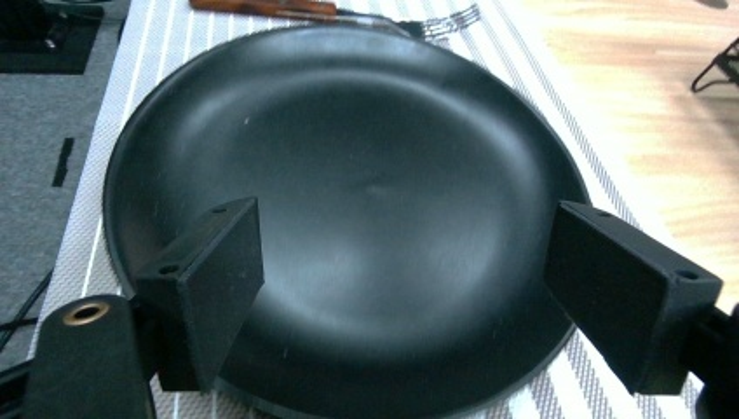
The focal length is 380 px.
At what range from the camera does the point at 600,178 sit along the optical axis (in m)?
0.229

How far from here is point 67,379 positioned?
0.161 ft

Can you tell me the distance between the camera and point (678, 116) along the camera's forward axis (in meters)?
0.278

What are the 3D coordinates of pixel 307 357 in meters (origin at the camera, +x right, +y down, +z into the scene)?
(-0.022, 0.052, 0.133)

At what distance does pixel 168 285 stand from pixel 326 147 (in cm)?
14.3

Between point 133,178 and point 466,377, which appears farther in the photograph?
point 133,178

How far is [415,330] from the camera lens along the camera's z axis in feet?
0.497

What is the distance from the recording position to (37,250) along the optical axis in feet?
2.475

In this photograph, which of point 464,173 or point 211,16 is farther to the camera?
point 211,16

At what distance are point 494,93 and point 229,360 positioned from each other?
19.3 centimetres

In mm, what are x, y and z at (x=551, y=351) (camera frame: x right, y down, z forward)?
(67, 52, 138)

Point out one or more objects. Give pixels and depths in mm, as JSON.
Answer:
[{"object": "plate", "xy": [366, 175], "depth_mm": 193}]

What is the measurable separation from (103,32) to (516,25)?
1.279 m

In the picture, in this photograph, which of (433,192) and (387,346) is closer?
(387,346)

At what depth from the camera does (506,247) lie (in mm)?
181

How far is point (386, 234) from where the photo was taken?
17.6cm

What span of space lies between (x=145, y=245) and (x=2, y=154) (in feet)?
3.419

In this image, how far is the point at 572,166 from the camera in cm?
19.1
